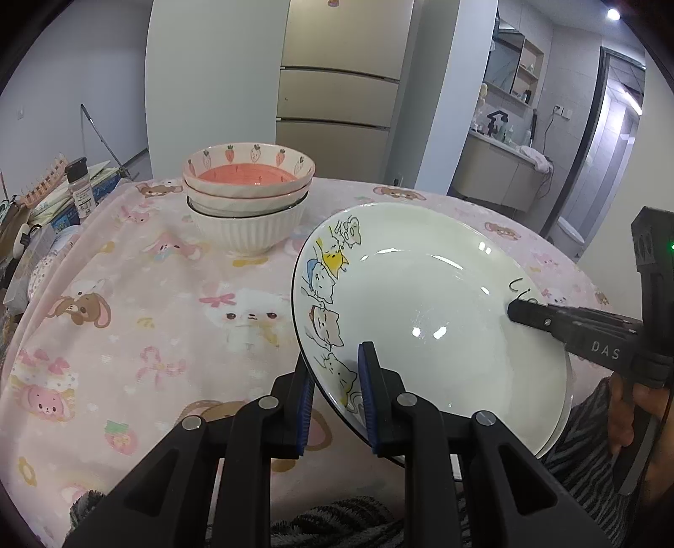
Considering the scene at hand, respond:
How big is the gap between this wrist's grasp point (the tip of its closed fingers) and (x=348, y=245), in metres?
0.08

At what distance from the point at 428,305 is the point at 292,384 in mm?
128

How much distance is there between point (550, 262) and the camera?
359 millimetres

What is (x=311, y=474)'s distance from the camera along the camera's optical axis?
117mm

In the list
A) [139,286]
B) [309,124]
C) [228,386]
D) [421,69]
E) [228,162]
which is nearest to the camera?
[228,386]

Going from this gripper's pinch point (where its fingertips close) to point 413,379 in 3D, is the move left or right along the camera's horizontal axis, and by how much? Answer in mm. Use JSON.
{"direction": "right", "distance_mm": 47}

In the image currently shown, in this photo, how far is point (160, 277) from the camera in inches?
8.01

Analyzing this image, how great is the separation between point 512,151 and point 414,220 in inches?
65.06

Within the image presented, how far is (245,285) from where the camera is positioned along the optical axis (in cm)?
21.7

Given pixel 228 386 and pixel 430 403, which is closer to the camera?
pixel 430 403

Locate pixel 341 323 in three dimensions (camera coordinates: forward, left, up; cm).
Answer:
(14.4, -0.2, -2.2)

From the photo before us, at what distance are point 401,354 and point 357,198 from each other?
0.28 metres

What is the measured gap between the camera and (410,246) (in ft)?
0.67

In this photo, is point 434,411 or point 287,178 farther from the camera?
point 287,178

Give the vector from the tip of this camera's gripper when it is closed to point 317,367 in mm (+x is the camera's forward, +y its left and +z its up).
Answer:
(-26, 8, 0)

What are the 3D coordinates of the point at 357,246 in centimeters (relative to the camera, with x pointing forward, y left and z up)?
(18.1, -1.4, 2.7)

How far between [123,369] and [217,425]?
13.7 centimetres

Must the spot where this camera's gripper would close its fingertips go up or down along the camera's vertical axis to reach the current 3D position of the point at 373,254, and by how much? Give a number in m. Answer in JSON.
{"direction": "up", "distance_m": 0.057}

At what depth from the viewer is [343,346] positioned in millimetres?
136

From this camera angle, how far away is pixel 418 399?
0.08 m

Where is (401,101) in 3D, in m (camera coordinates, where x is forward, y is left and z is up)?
(1.356, -0.424, 1.203)

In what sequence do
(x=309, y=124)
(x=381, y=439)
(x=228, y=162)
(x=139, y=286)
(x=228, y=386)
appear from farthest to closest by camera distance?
(x=309, y=124) > (x=228, y=162) > (x=139, y=286) > (x=228, y=386) > (x=381, y=439)

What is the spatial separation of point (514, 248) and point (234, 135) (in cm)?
165.8

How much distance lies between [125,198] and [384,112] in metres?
1.10

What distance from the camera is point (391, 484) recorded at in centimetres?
11.4

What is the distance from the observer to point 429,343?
0.17m

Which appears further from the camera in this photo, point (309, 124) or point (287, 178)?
point (309, 124)
